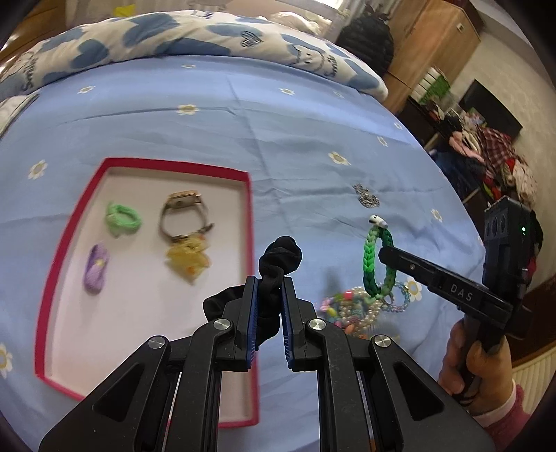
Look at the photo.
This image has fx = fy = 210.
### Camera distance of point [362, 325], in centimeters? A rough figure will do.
The depth is 21 centimeters.

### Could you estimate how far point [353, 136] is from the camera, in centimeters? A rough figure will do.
Close to 51 centimeters.

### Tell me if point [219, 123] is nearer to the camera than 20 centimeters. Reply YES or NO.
NO

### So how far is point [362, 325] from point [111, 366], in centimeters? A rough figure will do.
Close to 26 centimeters.

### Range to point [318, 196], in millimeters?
Close to 331 millimeters.

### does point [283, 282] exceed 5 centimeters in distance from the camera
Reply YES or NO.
YES

